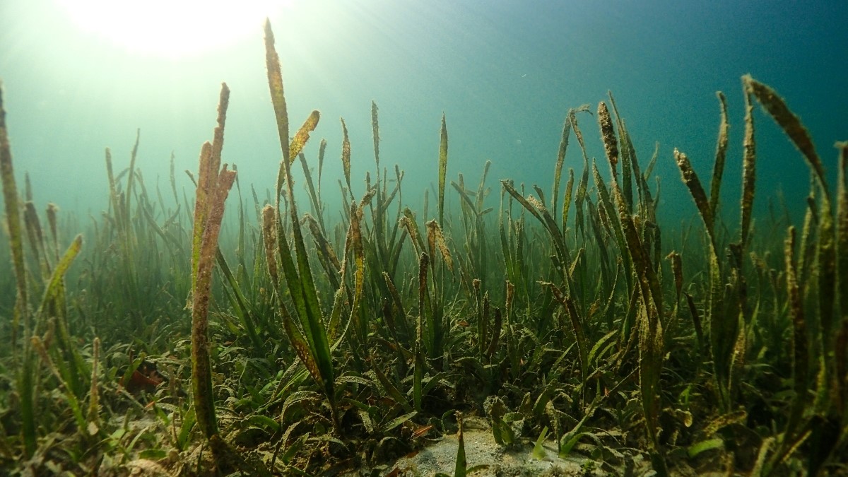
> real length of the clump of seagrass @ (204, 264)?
About 42.7 centimetres
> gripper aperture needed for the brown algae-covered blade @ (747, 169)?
About 1.8 centimetres
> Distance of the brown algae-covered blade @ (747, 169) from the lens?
About 56.5 centimetres
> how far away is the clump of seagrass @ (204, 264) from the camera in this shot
About 50.6 centimetres
